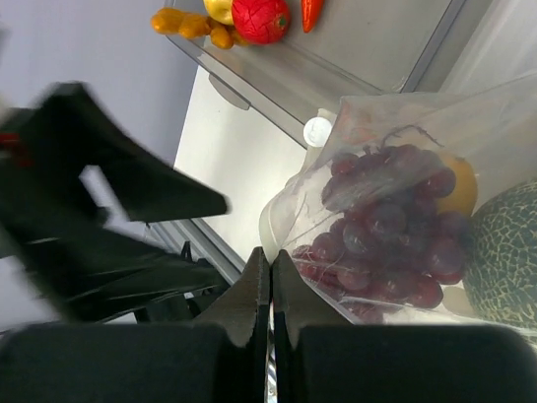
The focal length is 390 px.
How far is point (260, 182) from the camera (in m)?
0.53
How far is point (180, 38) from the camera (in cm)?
50.0
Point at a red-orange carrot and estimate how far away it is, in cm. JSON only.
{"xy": [312, 7], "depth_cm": 42.8}
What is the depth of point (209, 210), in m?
0.26
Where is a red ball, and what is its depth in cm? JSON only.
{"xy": [262, 17], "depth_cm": 43.4}
